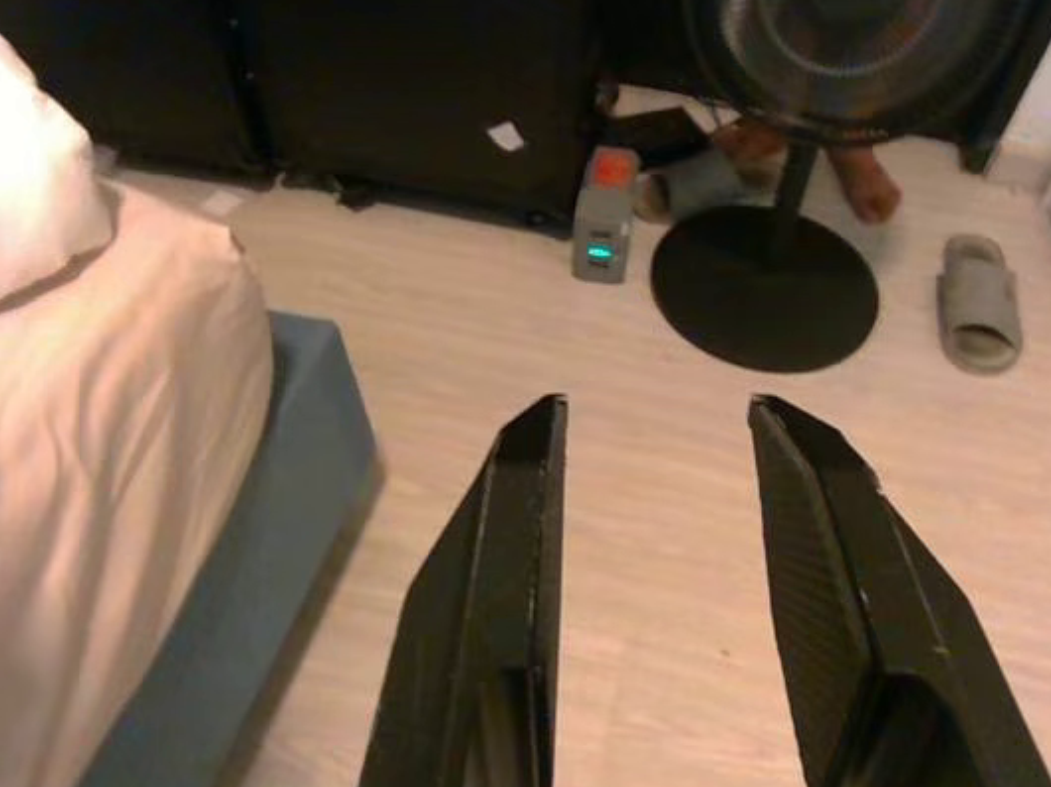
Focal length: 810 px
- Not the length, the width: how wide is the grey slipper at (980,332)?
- I'd say 10.3 cm.
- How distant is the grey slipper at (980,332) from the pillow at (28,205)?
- 107.3 cm or so.
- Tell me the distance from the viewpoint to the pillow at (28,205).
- 43.5 cm, roughly.
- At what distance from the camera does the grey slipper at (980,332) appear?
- The depth is 110.0 cm.
